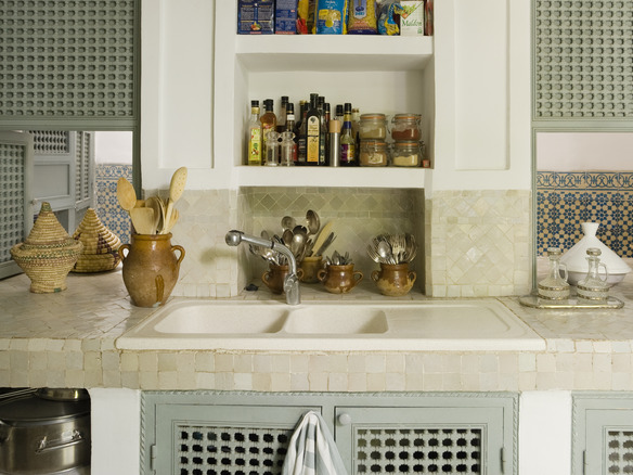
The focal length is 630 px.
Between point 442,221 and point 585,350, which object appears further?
point 442,221

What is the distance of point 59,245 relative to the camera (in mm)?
2605

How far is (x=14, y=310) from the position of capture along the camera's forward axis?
2309 mm

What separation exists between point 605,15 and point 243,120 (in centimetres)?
158

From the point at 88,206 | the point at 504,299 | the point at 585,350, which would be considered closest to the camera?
the point at 585,350

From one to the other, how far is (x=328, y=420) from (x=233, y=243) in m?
0.74

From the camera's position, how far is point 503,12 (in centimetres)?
250

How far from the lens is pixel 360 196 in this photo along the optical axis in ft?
9.69

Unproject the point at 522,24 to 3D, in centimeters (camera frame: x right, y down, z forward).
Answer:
(83, -85, 248)

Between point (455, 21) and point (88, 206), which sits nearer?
point (455, 21)

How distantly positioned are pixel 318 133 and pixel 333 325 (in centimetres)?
82

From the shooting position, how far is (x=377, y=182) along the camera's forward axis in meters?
2.55

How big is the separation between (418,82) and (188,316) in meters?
1.46

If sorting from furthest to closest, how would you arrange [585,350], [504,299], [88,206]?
1. [88,206]
2. [504,299]
3. [585,350]

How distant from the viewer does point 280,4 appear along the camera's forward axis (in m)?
2.57

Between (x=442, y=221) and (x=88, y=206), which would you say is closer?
(x=442, y=221)

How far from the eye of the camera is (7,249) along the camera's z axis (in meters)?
2.95

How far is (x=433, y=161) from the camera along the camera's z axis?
2562mm

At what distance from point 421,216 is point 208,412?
1.26 m

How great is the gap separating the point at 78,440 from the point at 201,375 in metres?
0.53

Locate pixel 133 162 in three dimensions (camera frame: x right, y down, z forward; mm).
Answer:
(-755, -312, 2613)

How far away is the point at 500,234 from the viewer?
2523 millimetres

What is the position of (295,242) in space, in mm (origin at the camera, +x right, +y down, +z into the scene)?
(-93, 22, 2778)
